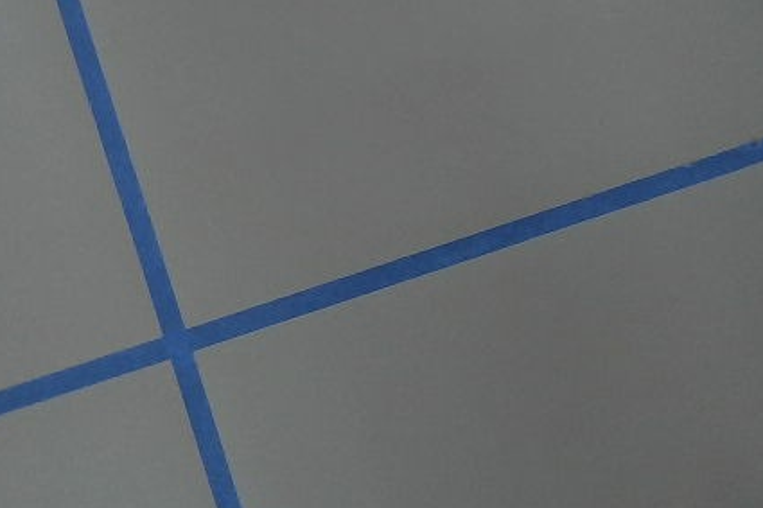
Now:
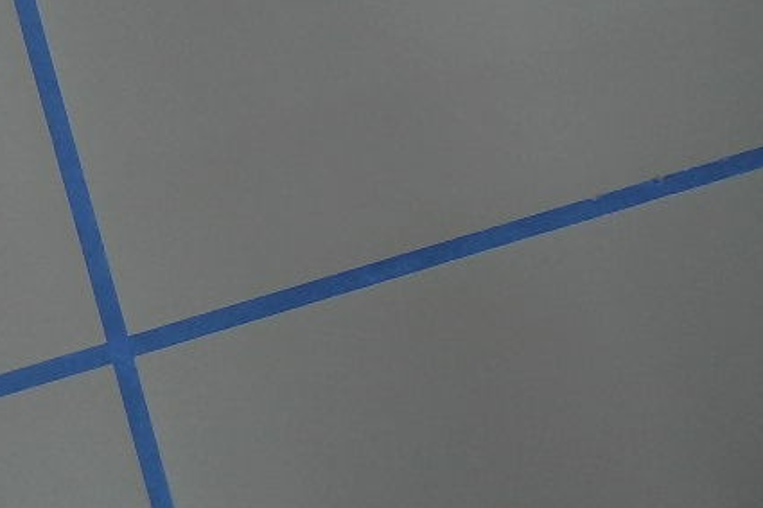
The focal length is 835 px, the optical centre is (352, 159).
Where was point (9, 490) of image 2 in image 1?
[66, 499]
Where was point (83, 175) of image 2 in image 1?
[131, 158]
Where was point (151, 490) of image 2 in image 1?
[217, 495]
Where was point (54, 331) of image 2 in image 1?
[107, 326]
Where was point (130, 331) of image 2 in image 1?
[187, 324]
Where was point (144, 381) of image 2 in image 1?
[205, 377]
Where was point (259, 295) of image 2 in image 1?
[324, 281]
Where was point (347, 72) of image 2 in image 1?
[410, 37]
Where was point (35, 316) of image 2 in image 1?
[85, 312]
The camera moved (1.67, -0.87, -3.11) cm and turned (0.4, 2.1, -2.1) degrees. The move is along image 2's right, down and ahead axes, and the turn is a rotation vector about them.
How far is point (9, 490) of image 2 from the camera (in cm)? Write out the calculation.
In image 1: (66, 499)
Lens distortion: small
Corrected for the turn = (66, 499) rotated by (-0.4, -2.1, 2.1) degrees = (18, 499)
Shift in x = 18 - 9 = 9 px, too small to triangulate
Estimated depth ≈ 38.2 cm
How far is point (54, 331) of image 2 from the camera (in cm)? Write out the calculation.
In image 1: (107, 326)
Lens distortion: small
Corrected for the turn = (107, 326) rotated by (-0.4, -2.1, 2.1) degrees = (67, 324)
Shift in x = 67 - 54 = 13 px
Pixels from centre = 67 - 352 = -285 px
Depth = (focal length * move right - pixels from centre * move ahead) / shift = (835 * 1.67 - (-285) * (-3.11)) / 13 = (1394.45 - 886.35) / 13 = 508.1 / 13 = 39.1 cm
